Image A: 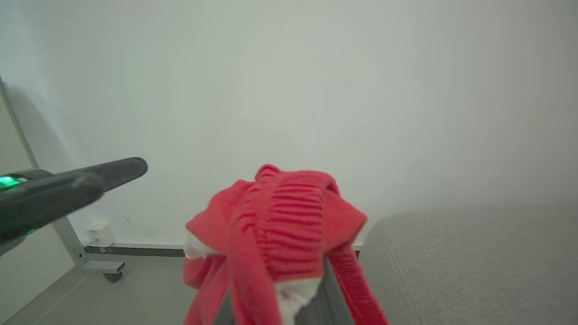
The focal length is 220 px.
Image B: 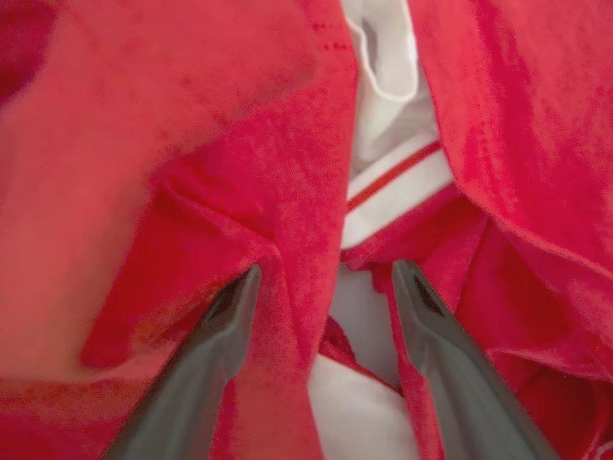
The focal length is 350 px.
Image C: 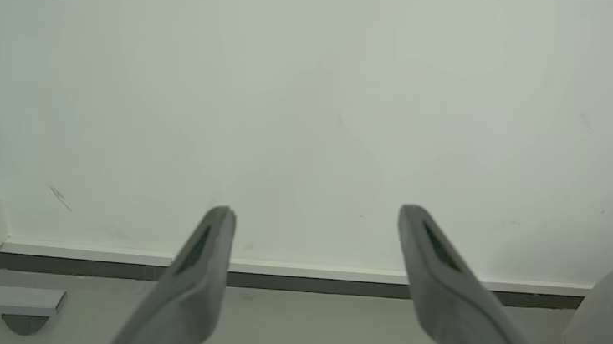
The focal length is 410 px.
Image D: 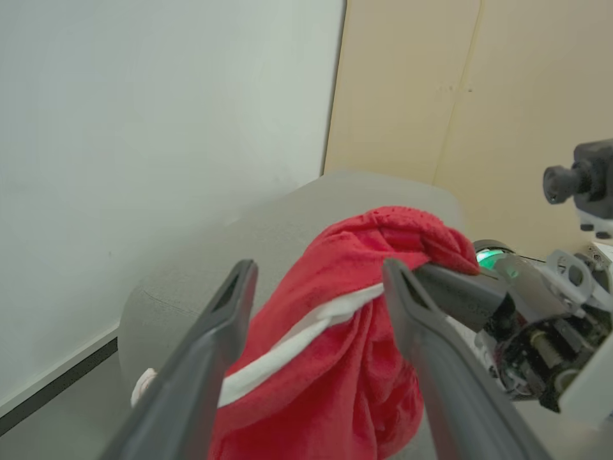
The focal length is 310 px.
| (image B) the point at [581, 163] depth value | 79 mm |
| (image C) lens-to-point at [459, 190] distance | 763 mm |
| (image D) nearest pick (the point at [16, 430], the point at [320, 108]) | the point at [16, 430] |
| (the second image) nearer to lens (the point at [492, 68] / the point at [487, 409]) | the point at [487, 409] |
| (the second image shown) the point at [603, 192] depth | 77 mm |
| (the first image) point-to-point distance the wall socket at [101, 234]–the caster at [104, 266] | 154 mm |
